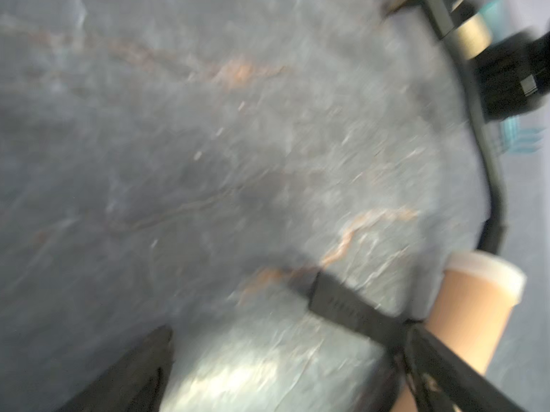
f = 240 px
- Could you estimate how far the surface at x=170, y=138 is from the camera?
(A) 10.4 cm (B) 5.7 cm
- (A)
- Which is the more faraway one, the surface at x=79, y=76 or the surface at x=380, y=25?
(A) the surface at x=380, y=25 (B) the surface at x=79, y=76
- (A)
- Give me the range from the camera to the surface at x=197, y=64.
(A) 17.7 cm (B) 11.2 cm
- (B)
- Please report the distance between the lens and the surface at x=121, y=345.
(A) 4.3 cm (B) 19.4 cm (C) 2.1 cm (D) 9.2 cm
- (D)
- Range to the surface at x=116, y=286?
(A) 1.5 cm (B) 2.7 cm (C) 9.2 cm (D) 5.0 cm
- (C)
